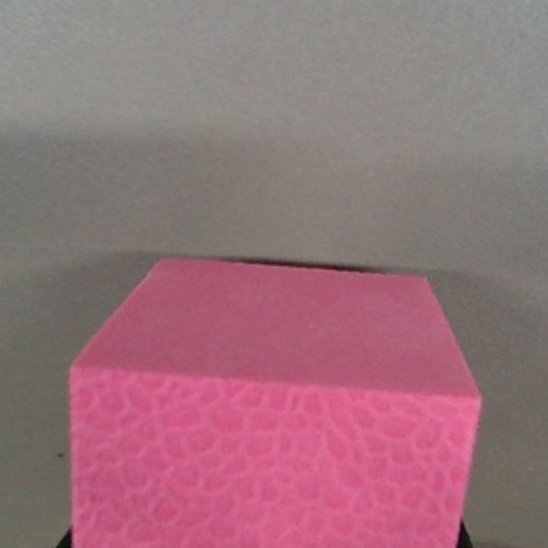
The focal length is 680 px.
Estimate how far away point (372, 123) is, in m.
0.17
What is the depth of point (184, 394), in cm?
9.4
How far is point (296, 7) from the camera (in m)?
0.16
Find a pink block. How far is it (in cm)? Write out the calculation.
Location: (274, 419)
Edge pixels: (72, 464), (470, 464)
Apparent size = 470 - 72 = 398 px
Actual size ≈ 5.7 cm
Depth = focal length × actual size / apparent size = 680 × 5.7 / 398 = 9.7 cm
